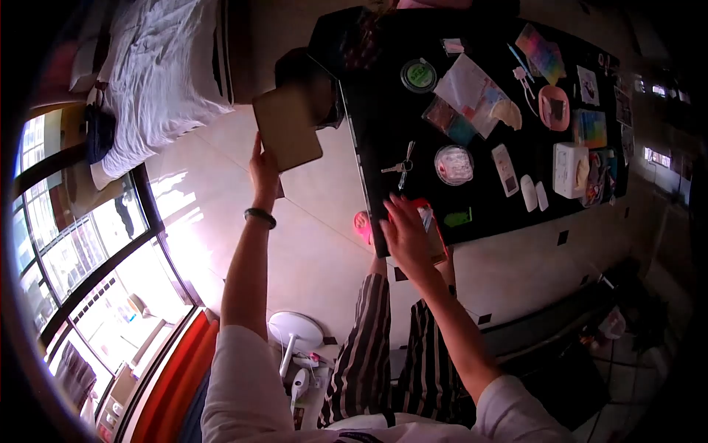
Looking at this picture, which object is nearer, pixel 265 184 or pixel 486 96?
pixel 265 184

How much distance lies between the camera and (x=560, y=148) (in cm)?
48.0

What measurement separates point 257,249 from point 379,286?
51.9cm

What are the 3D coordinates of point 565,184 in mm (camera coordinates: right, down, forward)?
(628, -88, 482)

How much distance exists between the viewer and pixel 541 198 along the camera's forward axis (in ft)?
1.88

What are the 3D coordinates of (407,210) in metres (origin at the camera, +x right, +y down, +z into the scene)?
(0.087, -0.006, 0.423)

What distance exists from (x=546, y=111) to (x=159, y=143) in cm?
128.9

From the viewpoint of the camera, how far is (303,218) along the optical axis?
109.5 cm

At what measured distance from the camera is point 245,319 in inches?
11.76

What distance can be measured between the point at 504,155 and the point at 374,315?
1.964ft

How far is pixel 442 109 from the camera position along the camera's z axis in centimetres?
50.5

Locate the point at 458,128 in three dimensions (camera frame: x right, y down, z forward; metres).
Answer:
(0.250, -0.217, 0.519)

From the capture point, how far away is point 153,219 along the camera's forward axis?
1.12 m

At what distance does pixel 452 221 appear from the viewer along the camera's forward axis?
623 mm

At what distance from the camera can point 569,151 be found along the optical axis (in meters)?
0.45

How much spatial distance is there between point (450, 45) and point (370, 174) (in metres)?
0.42

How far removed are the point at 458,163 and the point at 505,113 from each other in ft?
0.74

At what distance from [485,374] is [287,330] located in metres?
1.36

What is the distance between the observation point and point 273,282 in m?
1.24
